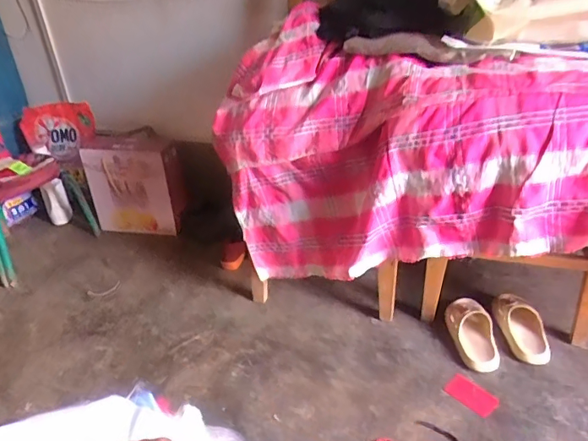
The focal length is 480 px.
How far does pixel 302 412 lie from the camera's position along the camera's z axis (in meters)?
0.99

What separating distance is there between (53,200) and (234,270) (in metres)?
0.73

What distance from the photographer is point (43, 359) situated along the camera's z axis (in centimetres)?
111.6

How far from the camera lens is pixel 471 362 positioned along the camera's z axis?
106.6 cm

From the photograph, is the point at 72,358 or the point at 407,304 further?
the point at 407,304

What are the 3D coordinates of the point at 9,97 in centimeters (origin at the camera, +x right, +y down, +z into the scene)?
(-105.0, -45.4, 177.5)

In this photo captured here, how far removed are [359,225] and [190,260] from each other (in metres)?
0.62

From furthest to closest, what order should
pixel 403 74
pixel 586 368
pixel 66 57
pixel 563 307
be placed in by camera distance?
pixel 66 57 > pixel 563 307 > pixel 586 368 > pixel 403 74

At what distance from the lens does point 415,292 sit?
120.4 cm

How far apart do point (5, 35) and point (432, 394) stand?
178.3 cm

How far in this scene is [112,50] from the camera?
5.707ft

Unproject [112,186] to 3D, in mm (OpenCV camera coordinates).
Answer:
(-583, -110, 1547)

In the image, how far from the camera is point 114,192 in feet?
5.12

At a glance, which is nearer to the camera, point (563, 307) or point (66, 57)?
point (563, 307)

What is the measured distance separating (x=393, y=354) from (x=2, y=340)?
3.257 ft

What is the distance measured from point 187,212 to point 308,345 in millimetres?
664

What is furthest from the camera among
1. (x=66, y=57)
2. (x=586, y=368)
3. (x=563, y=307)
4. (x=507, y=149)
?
(x=66, y=57)

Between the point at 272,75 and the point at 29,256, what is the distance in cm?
102.6

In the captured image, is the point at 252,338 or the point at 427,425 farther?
the point at 252,338

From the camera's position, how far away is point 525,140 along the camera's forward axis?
32.78 inches

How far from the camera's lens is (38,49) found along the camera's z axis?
168.2cm

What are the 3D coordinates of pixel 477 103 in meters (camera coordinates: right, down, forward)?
(0.332, -0.212, 0.870)

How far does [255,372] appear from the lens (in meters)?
1.09
